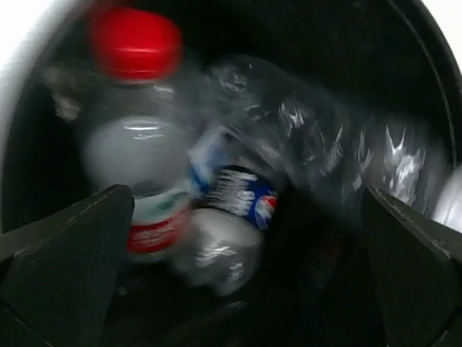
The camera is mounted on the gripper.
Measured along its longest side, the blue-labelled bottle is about 10.5 centimeters.
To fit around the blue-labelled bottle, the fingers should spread 5.6 centimeters.
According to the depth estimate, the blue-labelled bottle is 32.3 centimeters from the camera.
